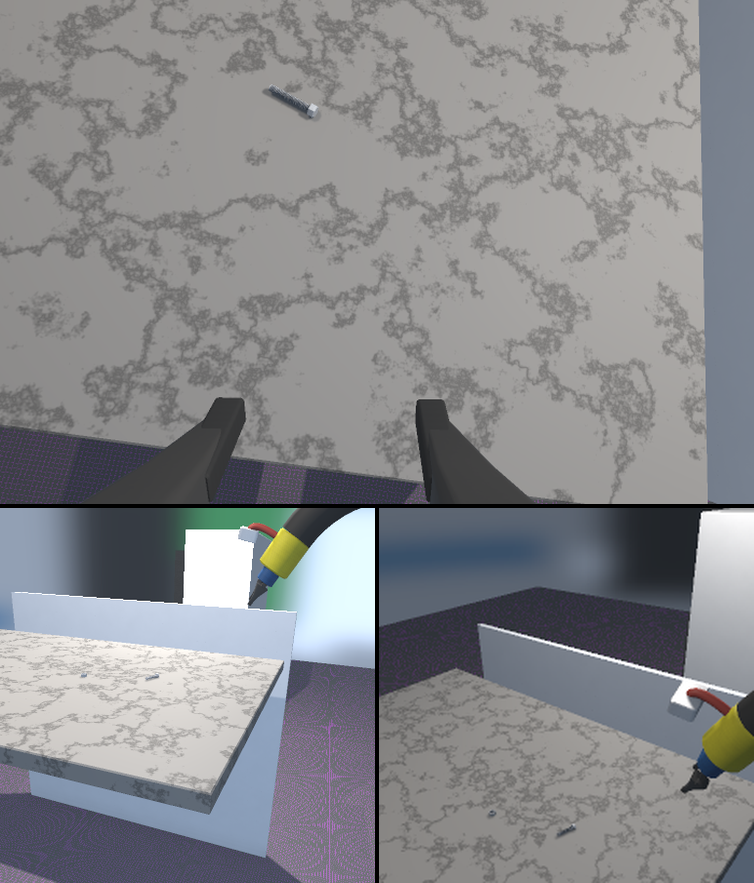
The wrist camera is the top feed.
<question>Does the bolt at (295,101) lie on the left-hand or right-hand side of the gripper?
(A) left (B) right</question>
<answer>(A)</answer>
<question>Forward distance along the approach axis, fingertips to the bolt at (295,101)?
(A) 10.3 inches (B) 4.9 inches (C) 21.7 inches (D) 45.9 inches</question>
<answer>(A)</answer>
